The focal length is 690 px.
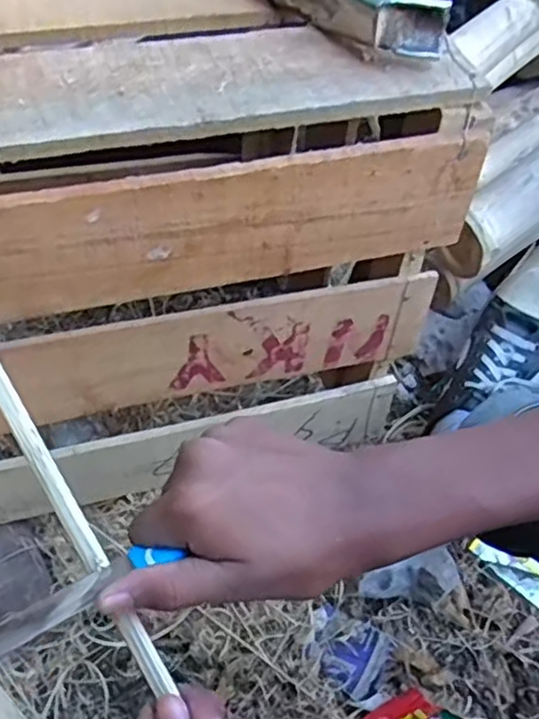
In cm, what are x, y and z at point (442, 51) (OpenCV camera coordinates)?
(10.9, -18.7, 45.9)

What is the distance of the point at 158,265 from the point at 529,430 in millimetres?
253

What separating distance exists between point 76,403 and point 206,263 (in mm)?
163

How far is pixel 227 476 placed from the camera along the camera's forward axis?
28.8 cm

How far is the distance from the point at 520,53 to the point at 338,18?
1.250ft

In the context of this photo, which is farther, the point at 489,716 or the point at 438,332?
the point at 438,332

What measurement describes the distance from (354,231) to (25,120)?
207 mm

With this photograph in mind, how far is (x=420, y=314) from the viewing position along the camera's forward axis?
0.560 m

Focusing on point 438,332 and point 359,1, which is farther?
point 438,332

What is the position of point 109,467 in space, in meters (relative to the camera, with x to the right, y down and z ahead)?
(-0.135, 0.093, 0.574)

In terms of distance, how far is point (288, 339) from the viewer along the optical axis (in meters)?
0.545

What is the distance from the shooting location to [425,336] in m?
0.804

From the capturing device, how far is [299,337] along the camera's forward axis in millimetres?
546

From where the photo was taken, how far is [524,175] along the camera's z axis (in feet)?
2.346

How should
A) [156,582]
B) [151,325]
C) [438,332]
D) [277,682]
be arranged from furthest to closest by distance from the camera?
[438,332], [277,682], [151,325], [156,582]

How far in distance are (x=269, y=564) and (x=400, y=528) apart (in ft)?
0.203

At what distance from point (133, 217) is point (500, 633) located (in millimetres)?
524

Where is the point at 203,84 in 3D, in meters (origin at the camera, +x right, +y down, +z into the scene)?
(-0.037, -0.154, 0.425)

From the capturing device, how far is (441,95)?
438 millimetres

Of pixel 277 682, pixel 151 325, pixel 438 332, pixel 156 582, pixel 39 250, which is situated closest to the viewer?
pixel 156 582

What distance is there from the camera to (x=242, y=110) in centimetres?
41.4

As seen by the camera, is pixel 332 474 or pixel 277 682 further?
pixel 277 682

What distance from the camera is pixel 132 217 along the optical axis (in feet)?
1.371
